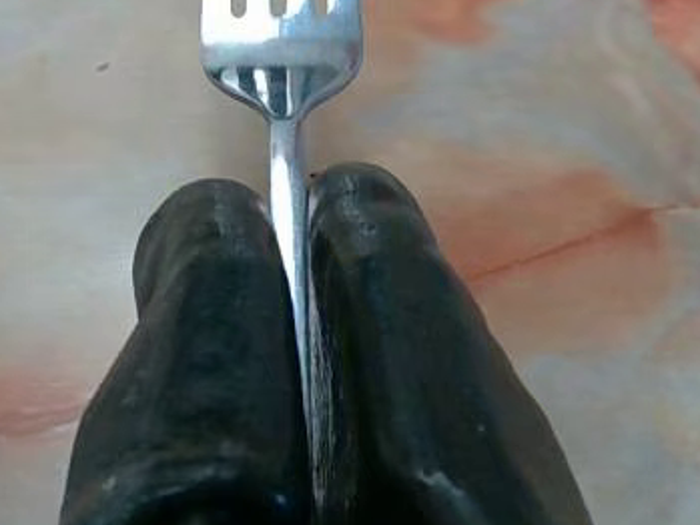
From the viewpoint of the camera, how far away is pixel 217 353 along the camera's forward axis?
0.07 metres

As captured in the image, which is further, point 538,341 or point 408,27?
point 408,27

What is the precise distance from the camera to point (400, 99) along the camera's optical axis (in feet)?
0.56

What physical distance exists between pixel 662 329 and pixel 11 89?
131 mm

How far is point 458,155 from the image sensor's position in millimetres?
161

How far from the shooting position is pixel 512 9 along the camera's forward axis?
19.7 centimetres

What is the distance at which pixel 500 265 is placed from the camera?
0.14 metres

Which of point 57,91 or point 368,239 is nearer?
point 368,239

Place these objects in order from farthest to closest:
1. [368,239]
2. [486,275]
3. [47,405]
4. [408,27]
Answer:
[408,27] > [486,275] > [47,405] > [368,239]

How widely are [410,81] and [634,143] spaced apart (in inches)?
1.85

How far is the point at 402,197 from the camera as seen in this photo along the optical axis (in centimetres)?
10.4

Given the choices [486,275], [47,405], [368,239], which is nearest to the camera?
[368,239]

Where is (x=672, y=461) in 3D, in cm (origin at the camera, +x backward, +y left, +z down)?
(-12.5, -4.8, 3.0)

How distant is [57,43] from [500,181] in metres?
0.10

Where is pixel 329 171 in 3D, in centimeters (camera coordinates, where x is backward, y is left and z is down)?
(-11.2, 0.3, -1.2)

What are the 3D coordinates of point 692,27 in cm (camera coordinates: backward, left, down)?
(-20.2, -8.0, -5.5)

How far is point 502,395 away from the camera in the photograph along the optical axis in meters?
0.07

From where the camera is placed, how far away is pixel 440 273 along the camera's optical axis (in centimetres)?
8.0

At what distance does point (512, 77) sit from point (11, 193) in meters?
0.11

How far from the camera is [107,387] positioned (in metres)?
0.07

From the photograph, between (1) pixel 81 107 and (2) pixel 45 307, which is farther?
(1) pixel 81 107

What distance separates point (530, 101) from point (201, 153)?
0.07 metres
